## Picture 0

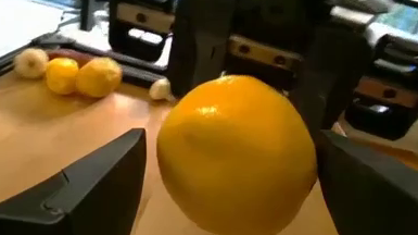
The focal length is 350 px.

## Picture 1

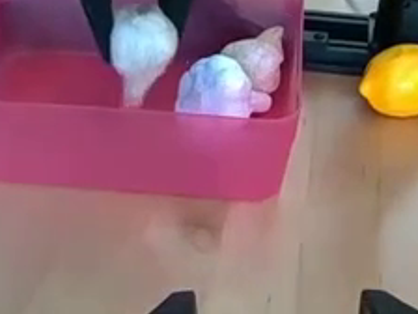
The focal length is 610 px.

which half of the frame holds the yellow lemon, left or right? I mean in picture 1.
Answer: right
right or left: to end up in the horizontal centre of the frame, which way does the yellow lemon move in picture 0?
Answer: right
